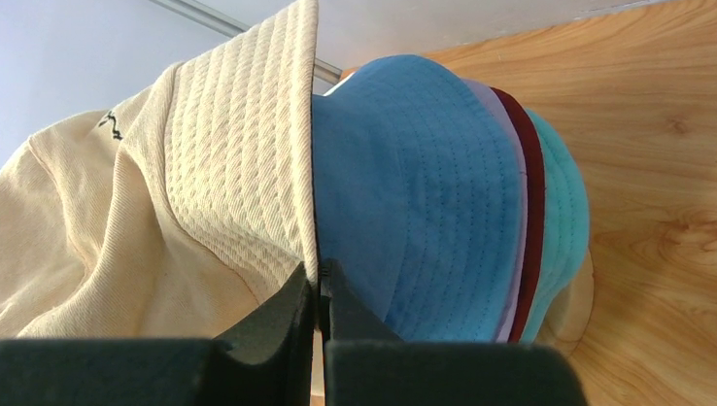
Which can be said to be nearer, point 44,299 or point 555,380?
point 555,380

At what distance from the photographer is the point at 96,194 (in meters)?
0.16

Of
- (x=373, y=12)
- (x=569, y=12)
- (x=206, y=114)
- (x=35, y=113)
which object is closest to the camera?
(x=206, y=114)

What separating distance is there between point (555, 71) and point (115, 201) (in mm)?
358

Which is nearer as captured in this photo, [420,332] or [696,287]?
[420,332]

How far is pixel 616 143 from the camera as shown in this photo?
298mm

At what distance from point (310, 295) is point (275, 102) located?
0.07 meters

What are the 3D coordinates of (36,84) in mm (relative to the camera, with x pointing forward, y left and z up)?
(734, 589, 218)

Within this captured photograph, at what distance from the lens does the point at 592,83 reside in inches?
13.07

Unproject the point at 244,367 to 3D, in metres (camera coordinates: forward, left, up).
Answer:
(0.042, 0.012, -0.017)

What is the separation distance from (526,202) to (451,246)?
0.04 metres

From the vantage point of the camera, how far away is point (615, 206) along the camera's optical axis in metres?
0.28

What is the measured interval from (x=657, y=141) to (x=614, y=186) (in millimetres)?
36

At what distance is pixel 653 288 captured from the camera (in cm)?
24.9

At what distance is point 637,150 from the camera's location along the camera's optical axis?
284 mm

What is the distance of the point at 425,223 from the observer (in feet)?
0.58

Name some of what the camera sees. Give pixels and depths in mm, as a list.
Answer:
- dark red hat [533, 195]: 190 mm
- teal hat [563, 205]: 203 mm
- blue hat [416, 195]: 177 mm
- pale wooden stand [568, 311]: 266 mm

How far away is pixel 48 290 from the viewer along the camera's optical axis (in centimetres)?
15.5
